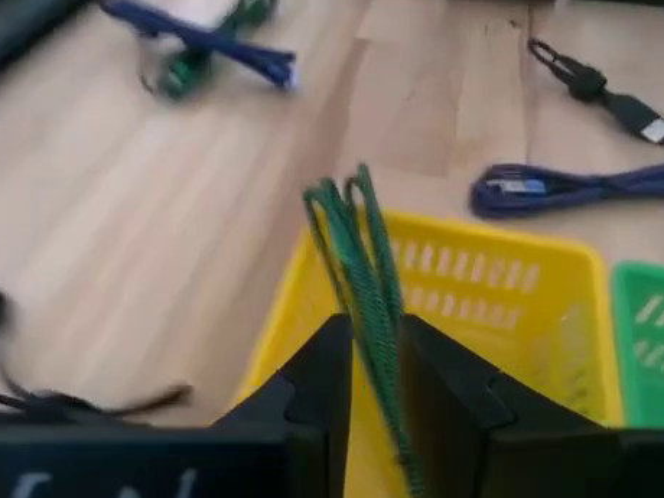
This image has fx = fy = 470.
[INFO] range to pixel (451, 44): 38.2 cm
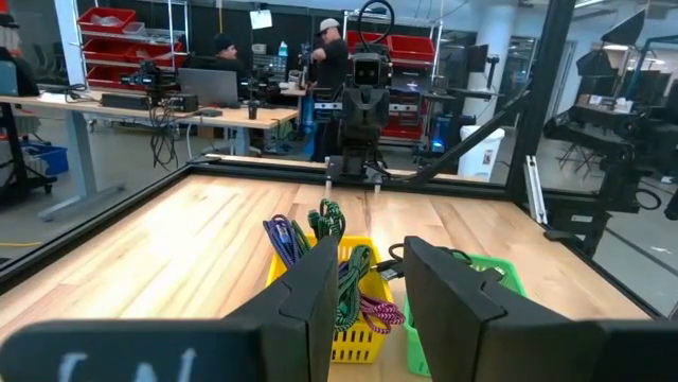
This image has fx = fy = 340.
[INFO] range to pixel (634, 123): 71.9 cm
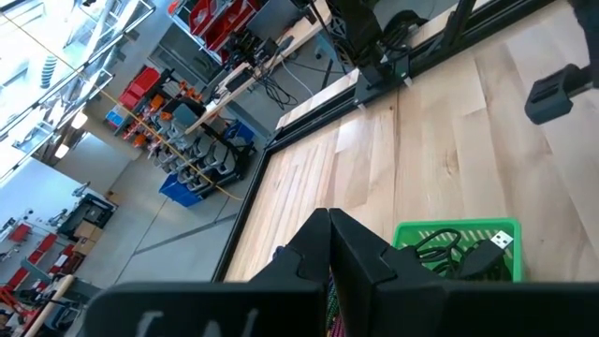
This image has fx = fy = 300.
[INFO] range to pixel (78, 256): 488.1 cm
